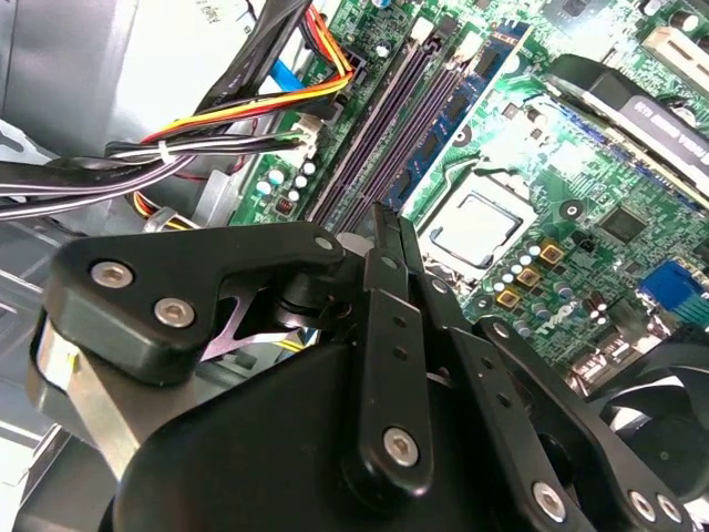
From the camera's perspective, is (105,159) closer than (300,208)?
Yes

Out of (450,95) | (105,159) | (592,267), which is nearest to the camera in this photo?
(105,159)

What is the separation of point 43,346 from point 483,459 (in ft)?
0.258

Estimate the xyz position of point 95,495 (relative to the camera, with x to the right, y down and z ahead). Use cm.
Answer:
(-13.3, 12.0, 22.3)

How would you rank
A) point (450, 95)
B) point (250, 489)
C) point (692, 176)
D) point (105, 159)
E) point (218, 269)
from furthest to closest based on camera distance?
1. point (450, 95)
2. point (105, 159)
3. point (692, 176)
4. point (218, 269)
5. point (250, 489)

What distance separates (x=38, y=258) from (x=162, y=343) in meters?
0.229

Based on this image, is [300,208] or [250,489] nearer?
[250,489]

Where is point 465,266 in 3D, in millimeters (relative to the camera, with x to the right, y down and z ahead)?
(65, 2, 252)

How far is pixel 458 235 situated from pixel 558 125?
7.3cm

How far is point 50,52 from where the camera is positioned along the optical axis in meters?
0.228

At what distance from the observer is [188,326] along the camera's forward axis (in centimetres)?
7.1

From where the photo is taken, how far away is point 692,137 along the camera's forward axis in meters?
0.145

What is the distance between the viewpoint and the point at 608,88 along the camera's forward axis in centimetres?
14.1

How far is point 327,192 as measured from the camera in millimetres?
223

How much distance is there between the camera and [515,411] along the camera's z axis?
83 millimetres

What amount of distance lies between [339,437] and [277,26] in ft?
0.461

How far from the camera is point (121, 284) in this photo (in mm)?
72

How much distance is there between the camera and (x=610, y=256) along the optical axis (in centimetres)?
24.8

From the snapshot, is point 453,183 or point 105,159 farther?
point 453,183

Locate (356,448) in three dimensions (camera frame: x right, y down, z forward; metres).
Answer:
(0.000, 0.026, 0.062)

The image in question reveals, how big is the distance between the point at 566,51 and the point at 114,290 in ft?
0.684

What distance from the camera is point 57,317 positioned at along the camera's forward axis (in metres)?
0.070
